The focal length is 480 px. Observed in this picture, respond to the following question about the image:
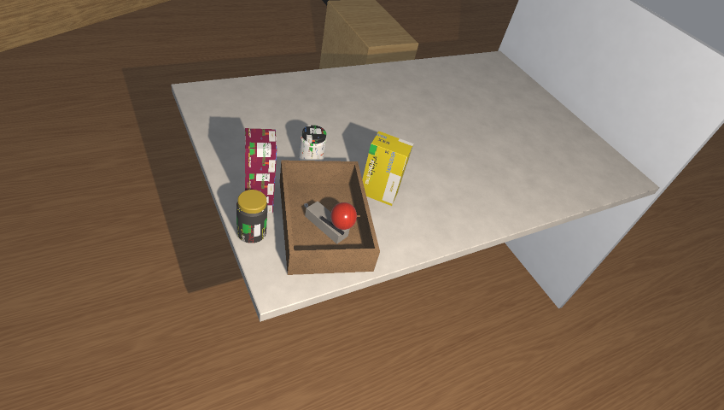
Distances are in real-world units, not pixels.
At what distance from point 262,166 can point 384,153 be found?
0.978 ft

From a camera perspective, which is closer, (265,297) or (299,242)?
(265,297)

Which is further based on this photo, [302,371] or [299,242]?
[302,371]

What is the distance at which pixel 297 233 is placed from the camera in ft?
3.799

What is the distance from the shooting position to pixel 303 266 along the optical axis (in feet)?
3.486

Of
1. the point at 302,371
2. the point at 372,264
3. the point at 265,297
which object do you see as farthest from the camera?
the point at 302,371

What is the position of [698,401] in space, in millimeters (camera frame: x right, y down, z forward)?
(1311, 763, 1871)

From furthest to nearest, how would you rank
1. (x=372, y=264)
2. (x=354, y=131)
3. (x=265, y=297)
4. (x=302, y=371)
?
(x=302, y=371), (x=354, y=131), (x=372, y=264), (x=265, y=297)

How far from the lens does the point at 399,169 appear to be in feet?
3.911

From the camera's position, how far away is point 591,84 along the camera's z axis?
169.9 centimetres

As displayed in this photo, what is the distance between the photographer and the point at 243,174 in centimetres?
126.7

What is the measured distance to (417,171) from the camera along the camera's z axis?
1.401 metres

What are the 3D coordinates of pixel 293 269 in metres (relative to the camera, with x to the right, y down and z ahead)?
(-0.152, 0.142, 1.063)

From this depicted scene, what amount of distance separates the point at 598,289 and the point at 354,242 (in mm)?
1513

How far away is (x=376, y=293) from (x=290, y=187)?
0.838 metres

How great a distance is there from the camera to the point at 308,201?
123.8 centimetres

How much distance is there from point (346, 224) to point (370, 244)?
7.4 cm

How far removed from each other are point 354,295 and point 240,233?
36.05 inches

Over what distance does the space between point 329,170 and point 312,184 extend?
0.063 meters

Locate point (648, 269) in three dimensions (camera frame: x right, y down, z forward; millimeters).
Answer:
(1385, 312, 2325)

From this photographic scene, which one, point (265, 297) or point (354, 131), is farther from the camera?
point (354, 131)

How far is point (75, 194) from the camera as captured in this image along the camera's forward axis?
6.667 feet

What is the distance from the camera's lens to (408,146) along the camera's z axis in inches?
46.79
